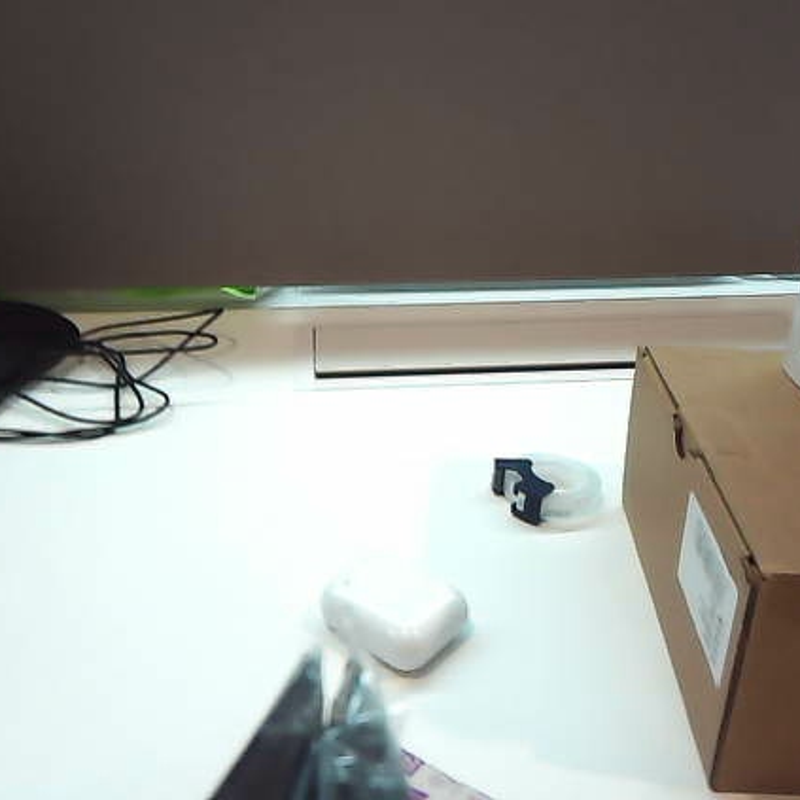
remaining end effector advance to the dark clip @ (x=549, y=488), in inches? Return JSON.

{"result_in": 10.8}

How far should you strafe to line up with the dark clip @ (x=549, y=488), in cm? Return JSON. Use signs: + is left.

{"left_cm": -7.3}

